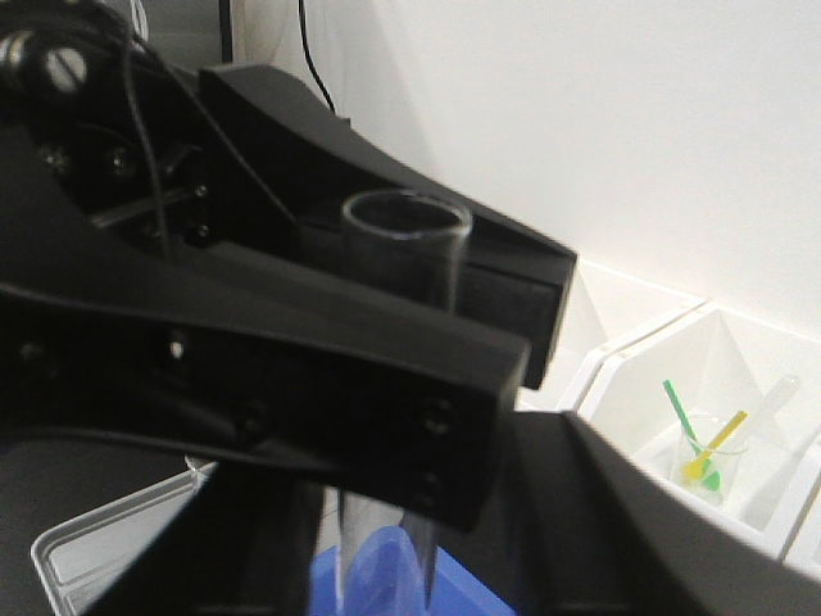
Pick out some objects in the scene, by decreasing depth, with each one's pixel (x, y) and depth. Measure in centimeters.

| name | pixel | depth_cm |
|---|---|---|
| white storage bin | [608, 311] | 69.3 |
| white storage bin | [721, 362] | 60.1 |
| white plastic spatula | [761, 422] | 59.1 |
| yellow plastic spoon | [694, 470] | 51.4 |
| clear plastic cup | [710, 474] | 50.6 |
| white storage bin | [804, 553] | 38.9 |
| blue plastic object | [385, 579] | 11.2 |

